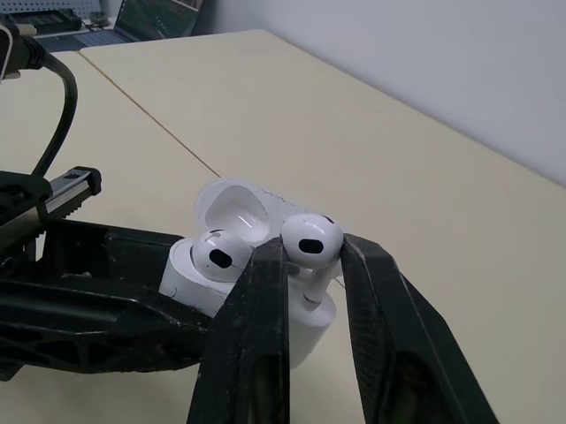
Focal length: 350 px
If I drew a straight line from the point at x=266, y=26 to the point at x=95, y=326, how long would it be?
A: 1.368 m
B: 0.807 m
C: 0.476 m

B

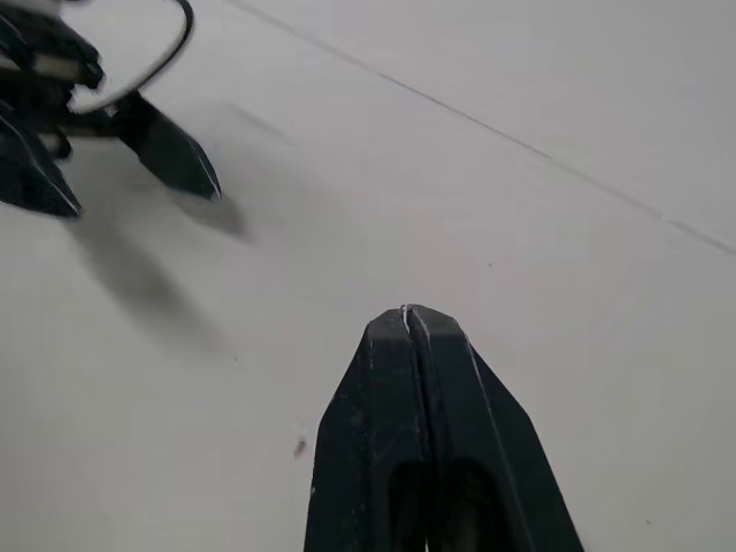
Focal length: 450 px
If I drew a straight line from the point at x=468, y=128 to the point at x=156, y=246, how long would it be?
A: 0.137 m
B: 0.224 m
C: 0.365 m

B

